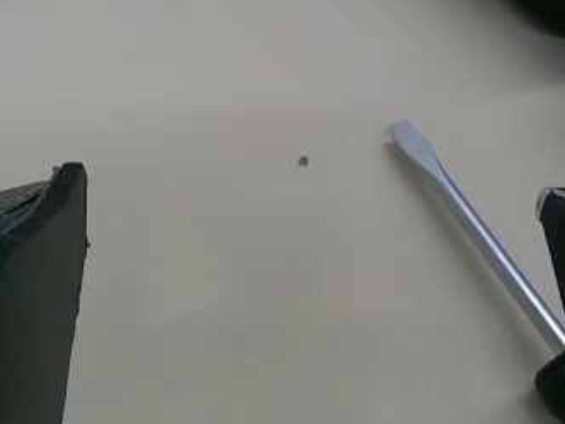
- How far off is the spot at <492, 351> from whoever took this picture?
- Looks like 6.3 inches.
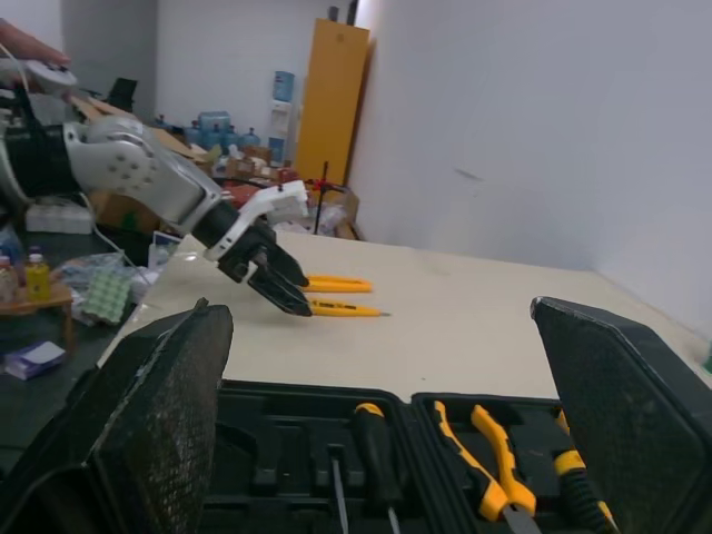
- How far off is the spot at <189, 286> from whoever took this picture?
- Looks like 18.7 inches.
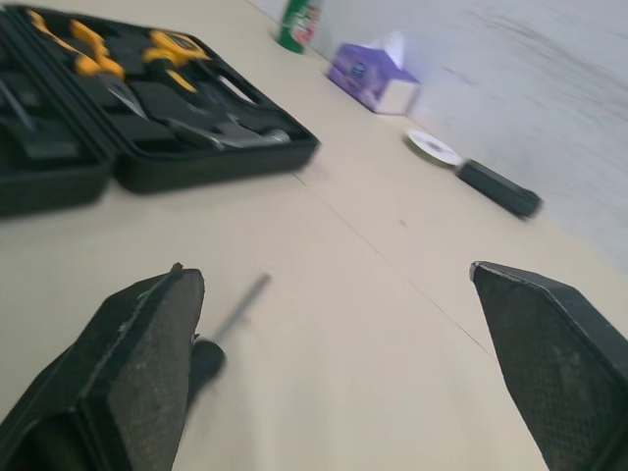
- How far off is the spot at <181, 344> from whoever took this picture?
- Looks like 3.2 inches.
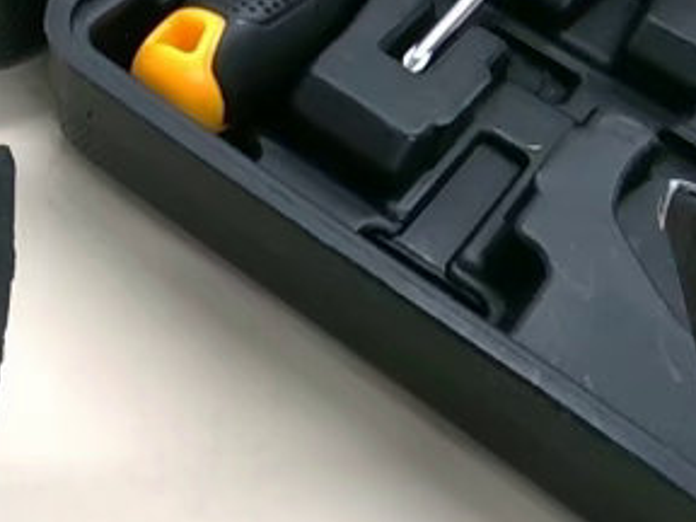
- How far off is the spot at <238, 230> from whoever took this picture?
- Looks like 6.6 inches.
